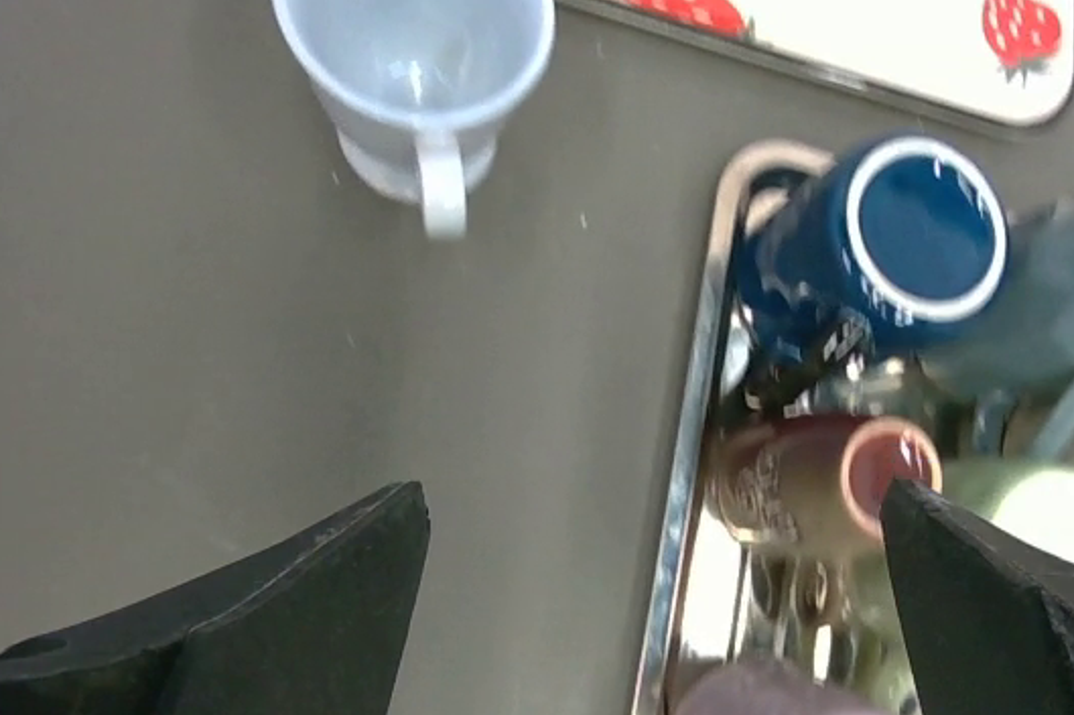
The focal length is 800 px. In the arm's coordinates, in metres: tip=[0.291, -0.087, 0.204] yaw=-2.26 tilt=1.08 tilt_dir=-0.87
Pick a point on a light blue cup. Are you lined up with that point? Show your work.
Light blue cup: at (417, 13)
Spot straight below the gripper: (516, 528)
Offset right in the picture: about -0.049 m
Offset up in the picture: about 0.175 m
Picture right, in the arm's axes = (cos(yaw), sin(yaw)) = (cos(-2.26), sin(-2.26)) = (-0.636, -0.772)
Picture up, in the arm's axes = (-sin(yaw), cos(yaw)) = (0.772, -0.636)
Move = offset right * picture right + offset up * picture up = -0.049 * (-0.636, -0.772) + 0.175 * (0.772, -0.636) = (0.166, -0.073) m
New position = tip + move = (0.291, -0.087) + (0.166, -0.073) = (0.457, -0.160) m
Length of the move = sqrt(0.166^2 + (-0.073)^2) = 0.181 m
Lined up (within 0.02 m)? 0.181 >= 0.02, so no
